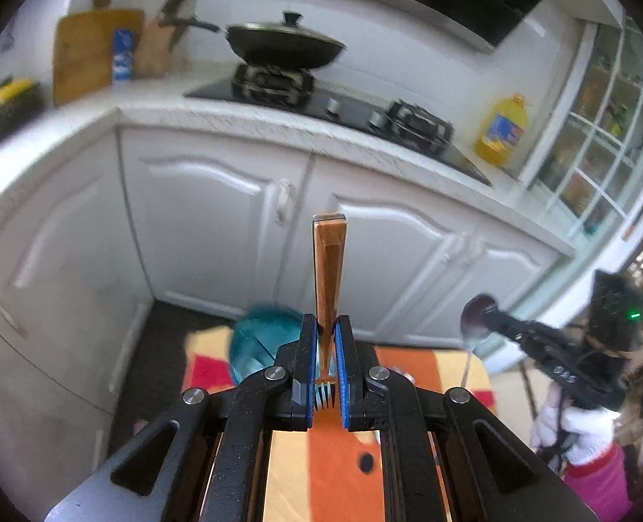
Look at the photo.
Is the yellow oil bottle at pixel (502, 130) farther from the camera than the lidded wok at pixel (285, 43), or is it the other way around?
Answer: the yellow oil bottle
Range to pixel (253, 363)?
Answer: 287mm
What is the direct line distance between the yellow oil bottle at pixel (502, 130) and pixel (425, 368)?
Answer: 924mm
